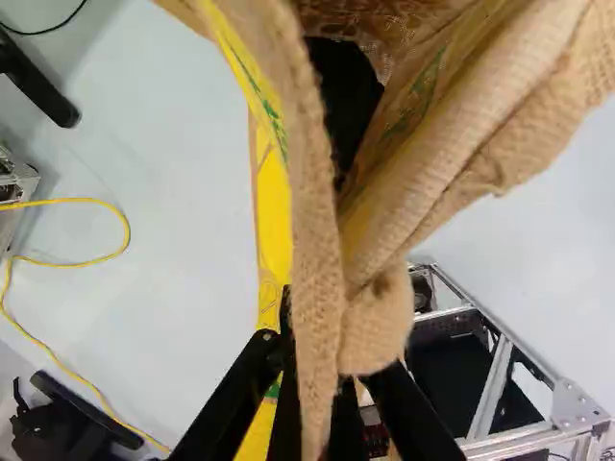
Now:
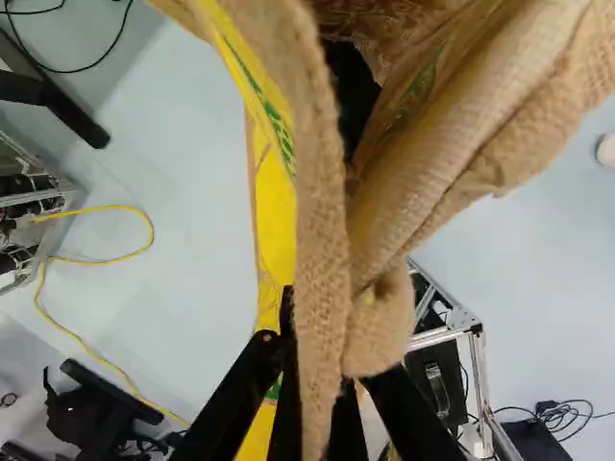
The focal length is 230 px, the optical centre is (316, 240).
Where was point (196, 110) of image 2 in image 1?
[183, 81]
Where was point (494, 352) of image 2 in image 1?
[536, 394]
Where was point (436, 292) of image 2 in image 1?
[515, 349]
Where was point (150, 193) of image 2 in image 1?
[126, 184]
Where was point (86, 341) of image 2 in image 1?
[57, 353]
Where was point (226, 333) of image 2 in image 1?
[215, 356]
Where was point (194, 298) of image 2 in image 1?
[178, 313]
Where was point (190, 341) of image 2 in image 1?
[173, 362]
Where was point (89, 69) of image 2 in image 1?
[55, 31]
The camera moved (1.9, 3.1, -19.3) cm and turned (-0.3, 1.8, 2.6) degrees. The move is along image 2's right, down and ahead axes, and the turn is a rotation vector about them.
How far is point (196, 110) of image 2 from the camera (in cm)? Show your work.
In image 1: (183, 81)
Lens distortion: small
Without the rotation = (183, 81) rotated by (0.3, -1.8, -2.6) degrees = (165, 83)
Shift in x = 165 - 196 = -31 px
Pixels from centre = 165 - 316 = -151 px
Depth = (focal length * move right - pixels from centre * move ahead) / shift = (230 * 1.9 - (-151) * (-19.3)) / (-31) = (437 - 2914.3) / (-31) = -2477.3 / (-31) = 79.9 cm
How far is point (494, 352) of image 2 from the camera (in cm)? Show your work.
In image 1: (536, 394)
Lens distortion: too large to triangulate
Depth by eye: about 117.6 cm
